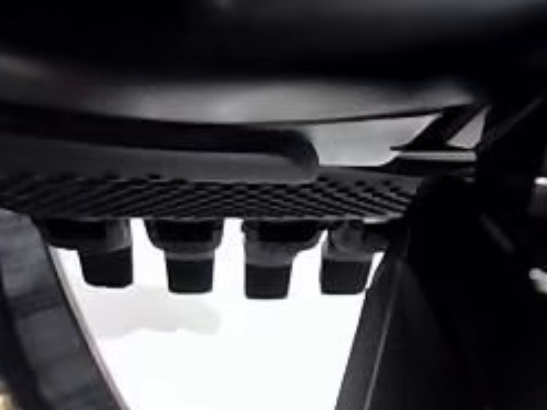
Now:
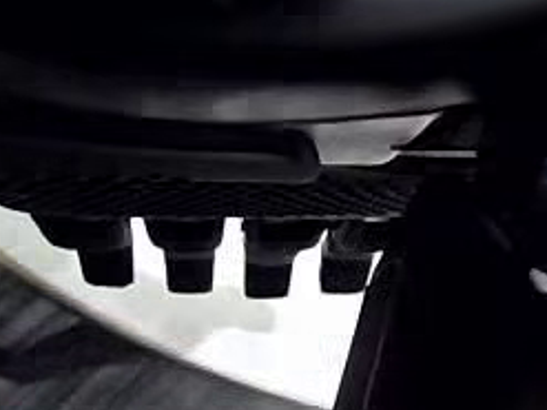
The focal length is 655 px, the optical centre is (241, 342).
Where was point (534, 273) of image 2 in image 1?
on the gripper
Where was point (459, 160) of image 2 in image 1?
on the gripper
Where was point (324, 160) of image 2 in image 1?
on the gripper
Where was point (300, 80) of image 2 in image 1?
on the gripper
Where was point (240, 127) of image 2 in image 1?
on the gripper
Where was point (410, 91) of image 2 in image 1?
on the gripper
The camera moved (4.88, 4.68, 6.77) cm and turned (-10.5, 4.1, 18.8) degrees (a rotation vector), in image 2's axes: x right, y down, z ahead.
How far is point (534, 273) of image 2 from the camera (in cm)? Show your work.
In image 1: it moves with the camera, so can't triangulate
Depth ≈ 4.6 cm
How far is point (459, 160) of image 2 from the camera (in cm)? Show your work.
In image 1: it moves with the camera, so can't triangulate
Depth ≈ 6.2 cm
